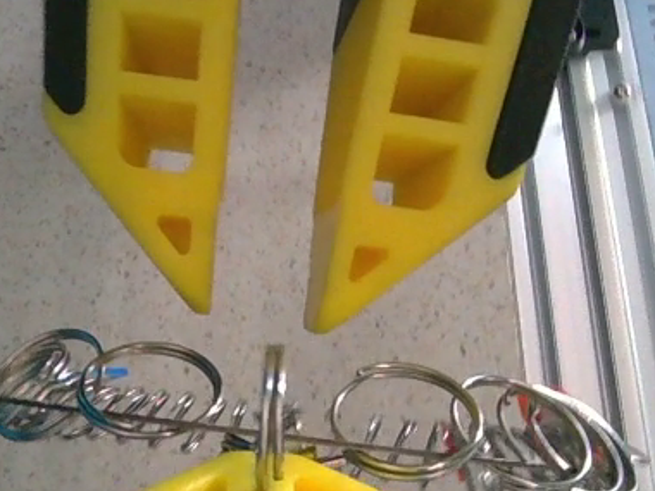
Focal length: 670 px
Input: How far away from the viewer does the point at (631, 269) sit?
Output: 39.8 cm from the camera.
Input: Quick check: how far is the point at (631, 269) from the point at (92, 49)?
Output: My estimate is 37.3 cm.
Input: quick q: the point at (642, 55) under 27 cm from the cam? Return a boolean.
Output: False
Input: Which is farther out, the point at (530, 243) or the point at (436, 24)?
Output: The point at (530, 243) is the more distant one.
